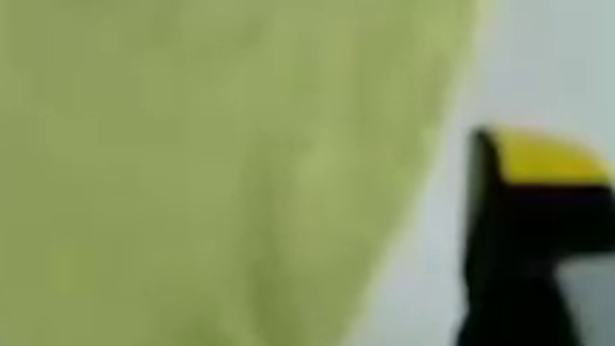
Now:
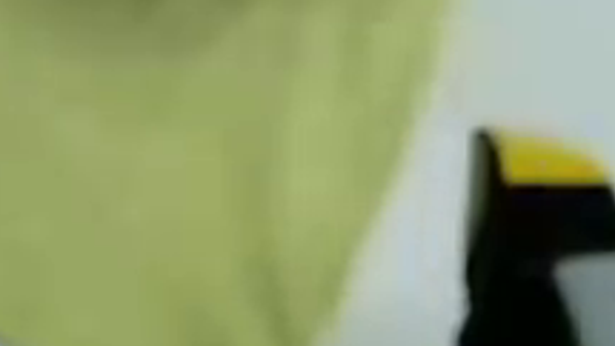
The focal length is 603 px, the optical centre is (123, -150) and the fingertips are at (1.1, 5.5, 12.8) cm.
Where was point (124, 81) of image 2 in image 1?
[132, 103]
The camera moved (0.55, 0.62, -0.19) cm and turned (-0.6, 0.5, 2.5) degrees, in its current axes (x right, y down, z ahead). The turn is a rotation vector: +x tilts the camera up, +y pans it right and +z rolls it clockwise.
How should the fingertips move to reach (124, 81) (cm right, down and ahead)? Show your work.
Match in image 1: (132, 103)
Lens distortion: too large to triangulate
Depth ≈ 20.8 cm
Right of the camera ≈ 0.0 cm
Down from the camera ≈ 8.4 cm
Offset = (right, down, depth) − fingertips = (0.0, 8.4, 20.8) − (1.1, 5.5, 12.8) = (-1.1, 2.9, 8.0) cm
Between the fingers? no
